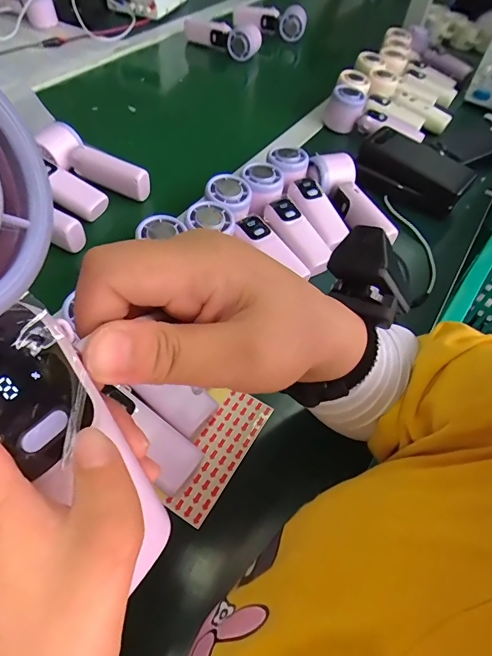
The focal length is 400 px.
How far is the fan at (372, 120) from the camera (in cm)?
68.5
